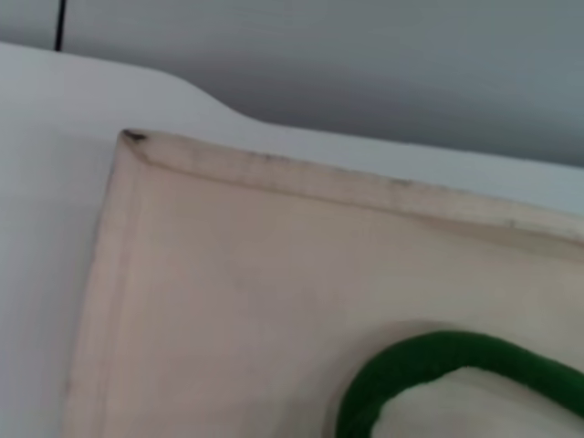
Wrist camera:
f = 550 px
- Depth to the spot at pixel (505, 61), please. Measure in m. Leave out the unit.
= 0.404
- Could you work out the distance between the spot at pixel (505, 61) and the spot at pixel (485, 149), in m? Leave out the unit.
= 0.071
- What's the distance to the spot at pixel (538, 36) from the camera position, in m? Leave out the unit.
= 0.388
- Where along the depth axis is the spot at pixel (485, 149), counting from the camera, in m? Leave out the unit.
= 0.445
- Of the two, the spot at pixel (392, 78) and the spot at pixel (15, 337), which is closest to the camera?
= spot at pixel (15, 337)
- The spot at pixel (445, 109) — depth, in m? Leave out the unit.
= 0.422
